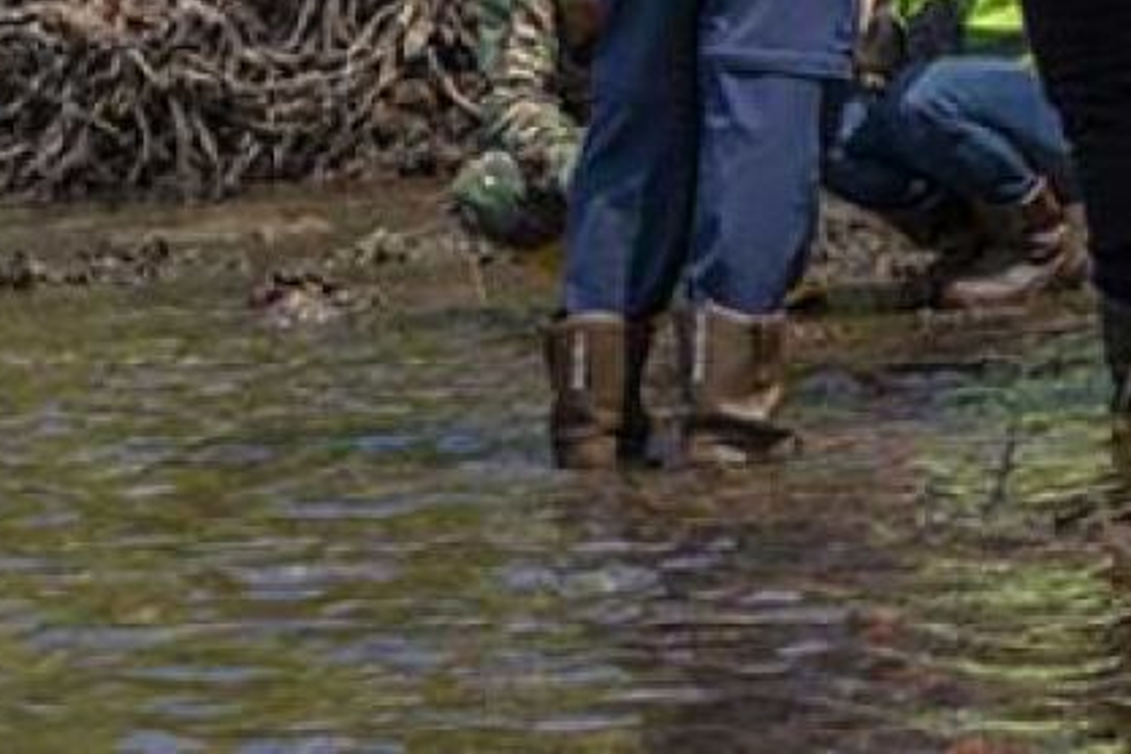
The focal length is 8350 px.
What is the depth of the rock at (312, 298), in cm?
1608.0
